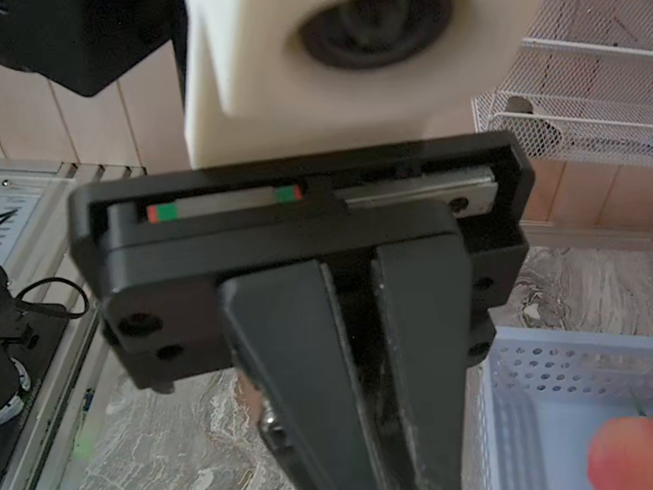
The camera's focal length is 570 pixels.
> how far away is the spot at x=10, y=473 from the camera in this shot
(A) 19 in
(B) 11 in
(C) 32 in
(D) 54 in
A
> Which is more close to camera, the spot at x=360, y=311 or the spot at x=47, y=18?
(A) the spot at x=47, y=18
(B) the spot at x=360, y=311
B
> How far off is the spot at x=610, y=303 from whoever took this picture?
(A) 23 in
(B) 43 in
A
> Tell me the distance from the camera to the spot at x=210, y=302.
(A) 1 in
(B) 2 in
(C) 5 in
C
